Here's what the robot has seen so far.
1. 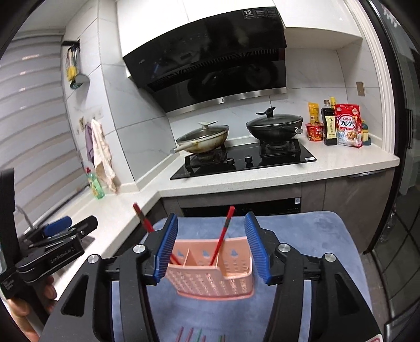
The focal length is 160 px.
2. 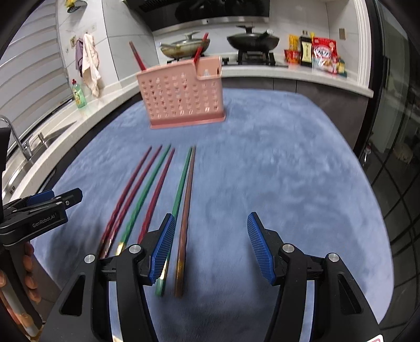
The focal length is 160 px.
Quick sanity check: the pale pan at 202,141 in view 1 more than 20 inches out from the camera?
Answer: yes
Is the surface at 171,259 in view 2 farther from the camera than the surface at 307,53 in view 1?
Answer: no
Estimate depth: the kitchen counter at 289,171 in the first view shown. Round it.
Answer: about 25 inches
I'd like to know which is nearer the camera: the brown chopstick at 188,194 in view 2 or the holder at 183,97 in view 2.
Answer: the brown chopstick
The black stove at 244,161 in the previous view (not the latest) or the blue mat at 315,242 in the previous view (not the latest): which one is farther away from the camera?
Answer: the black stove
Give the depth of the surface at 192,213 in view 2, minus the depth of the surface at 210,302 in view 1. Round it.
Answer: -4 inches
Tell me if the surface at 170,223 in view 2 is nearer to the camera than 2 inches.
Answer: no
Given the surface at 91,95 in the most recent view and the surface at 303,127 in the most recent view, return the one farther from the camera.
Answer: the surface at 91,95 in the most recent view
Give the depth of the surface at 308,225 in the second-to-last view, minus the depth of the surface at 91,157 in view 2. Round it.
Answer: 4 inches
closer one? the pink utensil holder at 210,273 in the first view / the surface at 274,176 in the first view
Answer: the pink utensil holder at 210,273 in the first view
